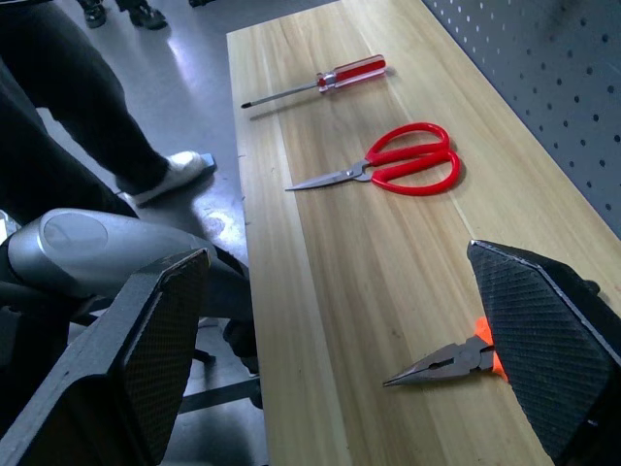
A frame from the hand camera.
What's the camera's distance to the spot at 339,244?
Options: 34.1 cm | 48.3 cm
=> 34.1 cm
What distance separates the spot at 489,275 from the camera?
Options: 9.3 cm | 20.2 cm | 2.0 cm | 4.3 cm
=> 9.3 cm
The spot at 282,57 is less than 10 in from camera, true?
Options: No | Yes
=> No
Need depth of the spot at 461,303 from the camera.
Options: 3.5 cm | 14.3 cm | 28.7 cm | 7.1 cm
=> 28.7 cm
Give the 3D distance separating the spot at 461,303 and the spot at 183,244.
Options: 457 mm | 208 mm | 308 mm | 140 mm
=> 308 mm
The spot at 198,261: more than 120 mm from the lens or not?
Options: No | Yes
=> No
